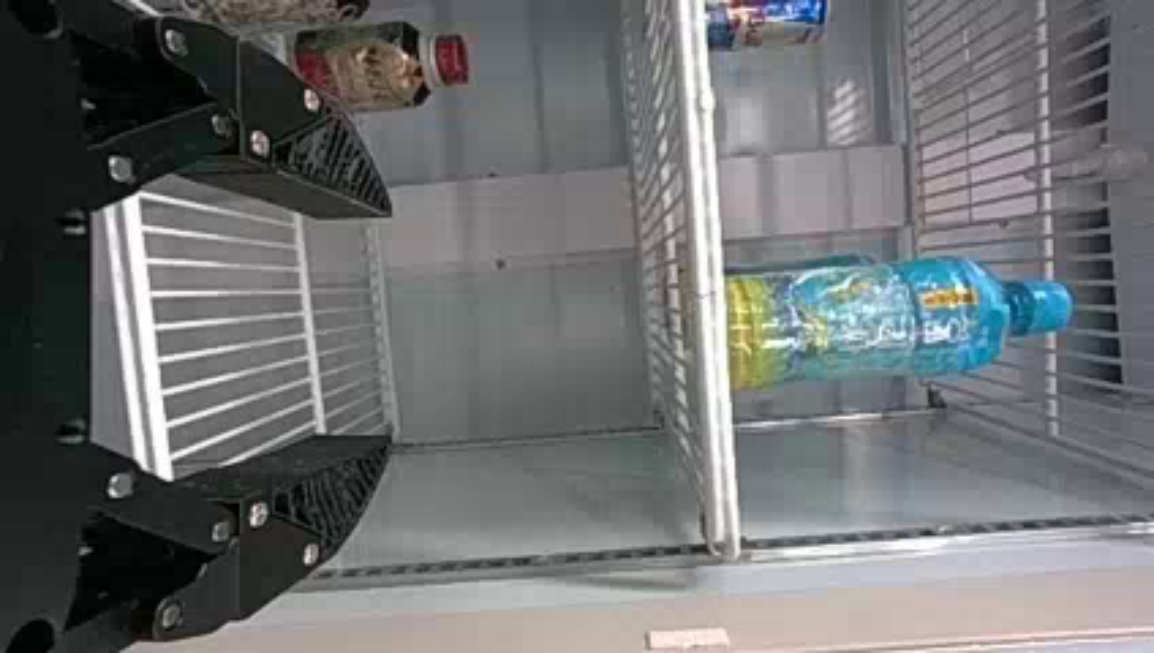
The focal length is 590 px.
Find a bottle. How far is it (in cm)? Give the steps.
Pixel: (918, 319)
Edge pixels: (895, 264), (904, 373)
Apparent size = √((904 − 895)² + (373 − 264)²) = 109 px
Actual size ≈ 6.0 cm
Depth = focal length × actual size ÷ apparent size = 590 × 6.0 ÷ 109 = 32.5 cm
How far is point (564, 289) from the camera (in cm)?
63.4
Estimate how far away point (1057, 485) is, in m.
0.376
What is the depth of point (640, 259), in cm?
61.7
